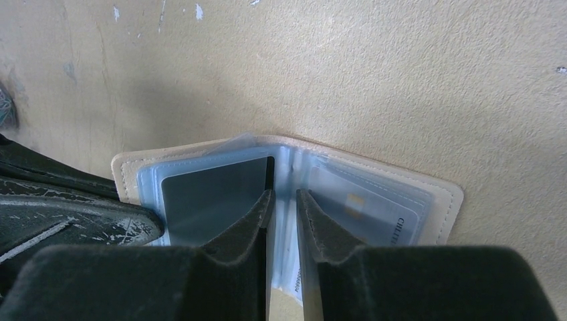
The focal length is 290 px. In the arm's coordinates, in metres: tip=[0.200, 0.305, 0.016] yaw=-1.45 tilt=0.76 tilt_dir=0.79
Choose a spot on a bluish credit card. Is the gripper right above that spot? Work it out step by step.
Bluish credit card: pixel (378, 203)
Spot straight below the gripper: (289, 192)
Error right in the picture ~ 0.046 m
Error up in the picture ~ 0.004 m
Picture right, in the arm's axes = (cos(yaw), sin(yaw)) = (cos(-1.45), sin(-1.45)) = (0.121, -0.993)
Picture up, in the arm's axes = (-sin(yaw), cos(yaw)) = (0.993, 0.121)
Move = error right * picture right + error up * picture up = 0.046 * (0.121, -0.993) + 0.004 * (0.993, 0.121) = (0.010, -0.045) m
New position = tip + move = (0.200, 0.305) + (0.010, -0.045) = (0.210, 0.260) m
Length of the move = sqrt(0.010**2 + (-0.045)**2) = 0.046 m
Lined up (within 0.02 m)? 0.046 >= 0.02, so no
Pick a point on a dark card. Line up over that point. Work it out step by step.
Dark card: pixel (213, 194)
Spot straight below the gripper: (289, 192)
Error right in the picture ~ -0.022 m
Error up in the picture ~ 0.006 m
Picture right, in the arm's axes = (cos(yaw), sin(yaw)) = (cos(-1.45), sin(-1.45)) = (0.121, -0.993)
Picture up, in the arm's axes = (-sin(yaw), cos(yaw)) = (0.993, 0.121)
Move = error right * picture right + error up * picture up = -0.022 * (0.121, -0.993) + 0.006 * (0.993, 0.121) = (0.003, 0.023) m
New position = tip + move = (0.200, 0.305) + (0.003, 0.023) = (0.203, 0.328) m
Length of the move = sqrt(0.003**2 + 0.023**2) = 0.023 m
Already lined up (within 0.02 m)? 0.023 >= 0.02, so no
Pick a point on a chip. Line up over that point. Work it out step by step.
Chip: pixel (355, 205)
Spot straight below the gripper: (289, 192)
Error right in the picture ~ 0.035 m
Error up in the picture ~ 0.001 m
Picture right, in the arm's axes = (cos(yaw), sin(yaw)) = (cos(-1.45), sin(-1.45)) = (0.121, -0.993)
Picture up, in the arm's axes = (-sin(yaw), cos(yaw)) = (0.993, 0.121)
Move = error right * picture right + error up * picture up = 0.035 * (0.121, -0.993) + 0.001 * (0.993, 0.121) = (0.005, -0.035) m
New position = tip + move = (0.200, 0.305) + (0.005, -0.035) = (0.205, 0.270) m
Length of the move = sqrt(0.005**2 + (-0.035)**2) = 0.035 m
Already lined up (within 0.02 m)? 0.035 >= 0.02, so no
